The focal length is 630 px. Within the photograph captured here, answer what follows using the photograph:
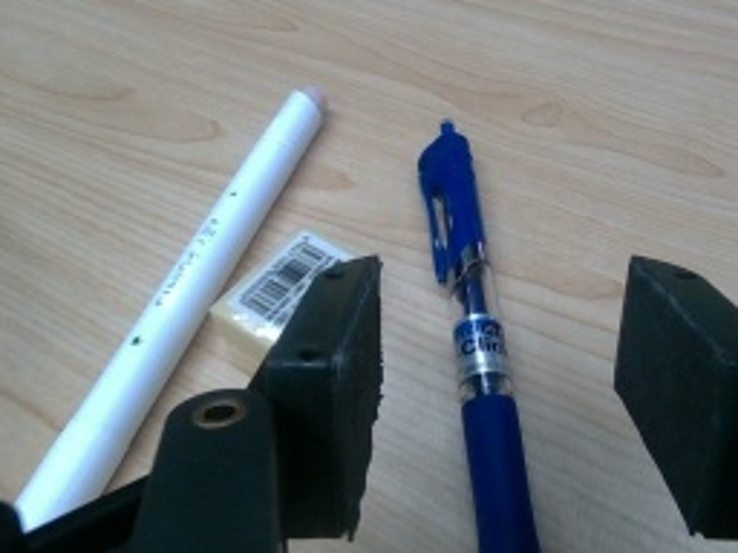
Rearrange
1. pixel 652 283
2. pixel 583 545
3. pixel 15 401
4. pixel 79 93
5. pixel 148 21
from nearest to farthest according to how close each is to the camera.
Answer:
pixel 652 283 < pixel 583 545 < pixel 15 401 < pixel 79 93 < pixel 148 21

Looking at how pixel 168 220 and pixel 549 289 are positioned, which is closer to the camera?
pixel 549 289

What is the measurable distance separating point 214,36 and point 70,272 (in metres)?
0.116

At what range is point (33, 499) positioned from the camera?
0.119 meters

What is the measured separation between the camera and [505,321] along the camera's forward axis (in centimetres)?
15.2

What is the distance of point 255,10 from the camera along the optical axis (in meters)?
0.256

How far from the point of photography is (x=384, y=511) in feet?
0.413

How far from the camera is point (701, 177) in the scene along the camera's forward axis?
0.579ft

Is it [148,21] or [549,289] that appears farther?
[148,21]

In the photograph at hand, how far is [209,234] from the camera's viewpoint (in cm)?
16.2

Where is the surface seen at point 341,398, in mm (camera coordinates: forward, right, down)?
(74, -3, 14)

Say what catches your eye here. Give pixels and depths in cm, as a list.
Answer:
- barcode label [269, 295]: 14.7 cm
- white pen [188, 283]: 15.3 cm
- blue pen [479, 355]: 13.4 cm

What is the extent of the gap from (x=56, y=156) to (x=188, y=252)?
0.078 metres

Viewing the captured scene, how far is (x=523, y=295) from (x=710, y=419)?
88 mm

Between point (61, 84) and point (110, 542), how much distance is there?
8.15 inches

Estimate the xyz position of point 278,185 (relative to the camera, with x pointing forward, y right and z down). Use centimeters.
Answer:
(18.0, -2.5, -2.5)

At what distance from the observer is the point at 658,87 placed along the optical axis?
8.06 inches

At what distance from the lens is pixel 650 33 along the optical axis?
8.89 inches
